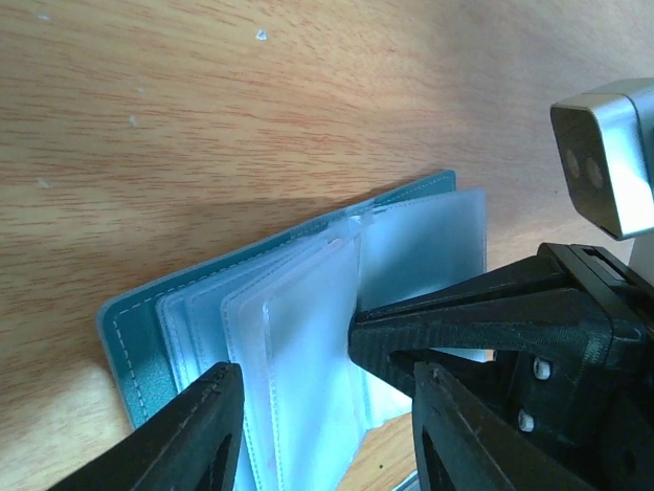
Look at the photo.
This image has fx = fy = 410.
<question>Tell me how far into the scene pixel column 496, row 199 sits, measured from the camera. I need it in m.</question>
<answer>About 0.232 m.</answer>
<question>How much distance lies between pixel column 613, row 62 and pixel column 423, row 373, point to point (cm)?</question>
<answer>About 36.0 cm.</answer>
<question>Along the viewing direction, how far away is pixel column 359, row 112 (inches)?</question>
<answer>About 5.7 in.</answer>
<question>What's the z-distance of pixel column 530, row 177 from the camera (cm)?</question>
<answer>About 25.8 cm.</answer>
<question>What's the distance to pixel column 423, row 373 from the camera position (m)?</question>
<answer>About 0.092 m.</answer>
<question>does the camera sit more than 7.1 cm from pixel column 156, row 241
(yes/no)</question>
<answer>Yes.</answer>
